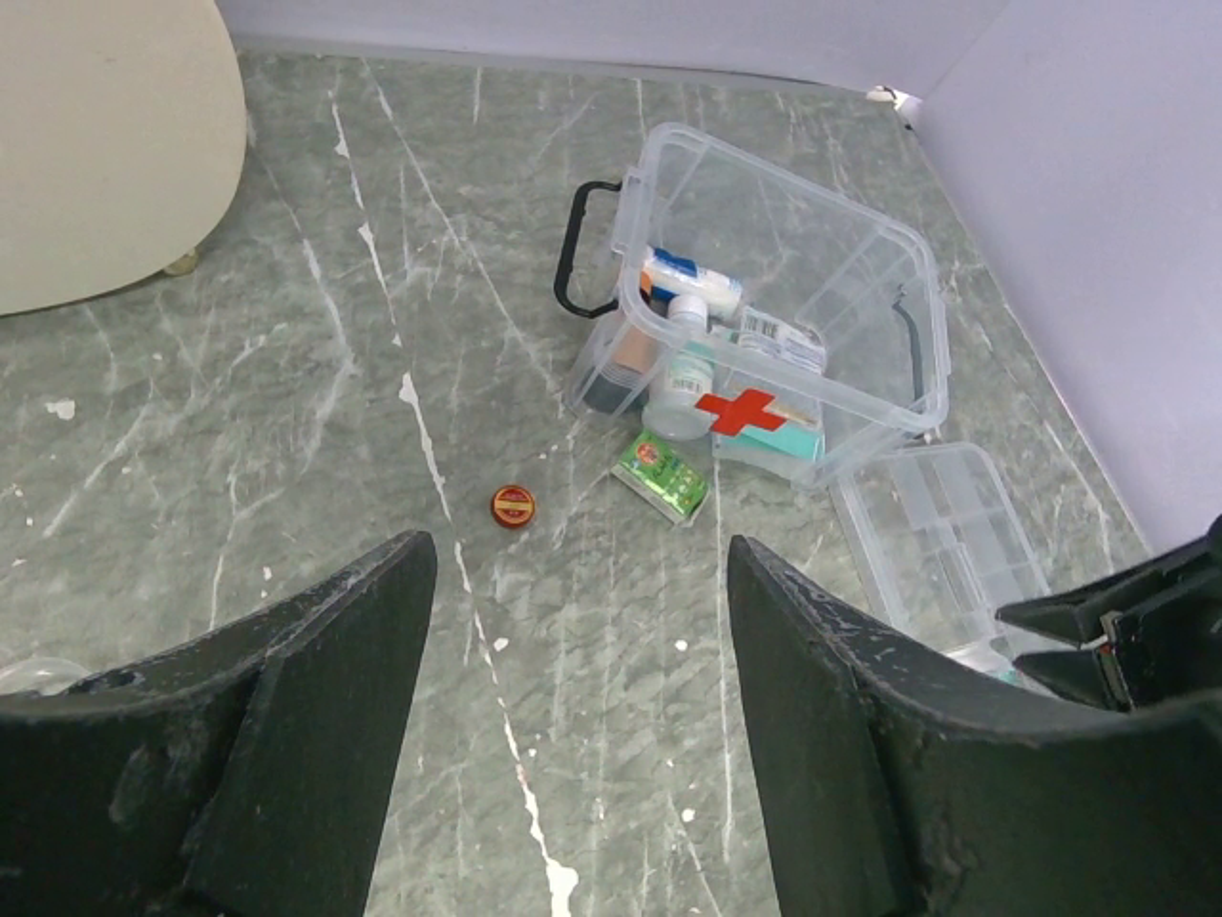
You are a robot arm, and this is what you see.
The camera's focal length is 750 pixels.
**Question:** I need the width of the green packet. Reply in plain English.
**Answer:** The green packet is roughly 1.4 inches across.

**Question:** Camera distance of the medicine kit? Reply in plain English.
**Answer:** In this image, the depth of the medicine kit is roughly 20.8 inches.

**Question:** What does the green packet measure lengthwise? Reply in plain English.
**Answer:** The physical length of the green packet comes to roughly 2.4 inches.

